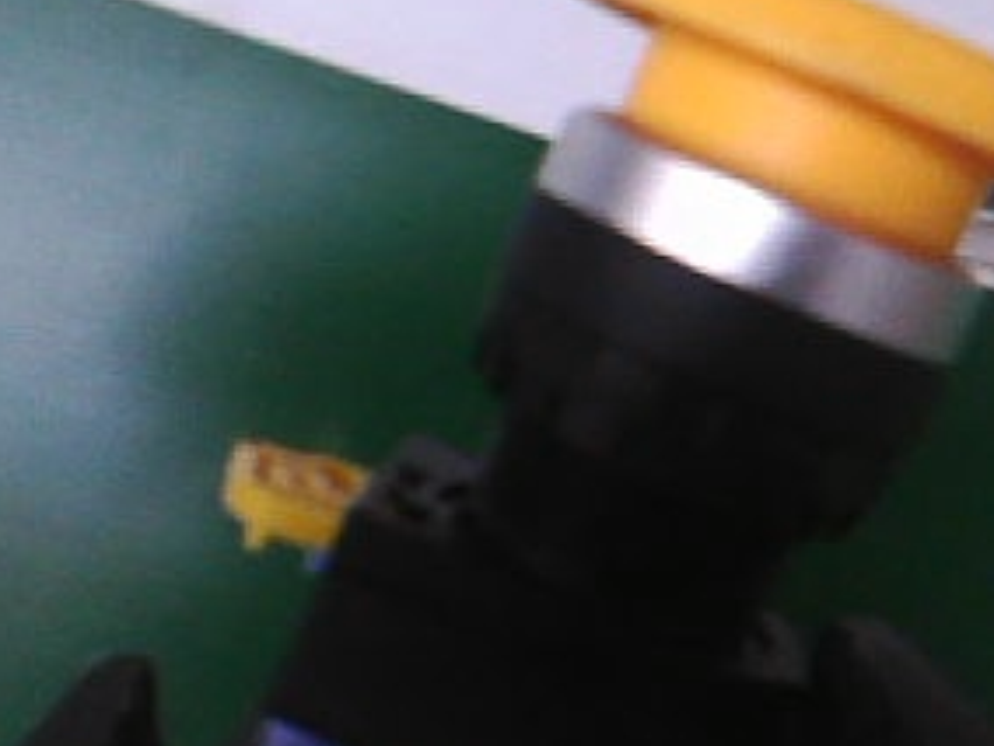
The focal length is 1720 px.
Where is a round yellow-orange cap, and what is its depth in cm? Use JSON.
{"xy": [813, 92], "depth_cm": 10.4}
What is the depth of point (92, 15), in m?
0.204
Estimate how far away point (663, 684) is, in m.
0.104
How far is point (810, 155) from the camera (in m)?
0.103
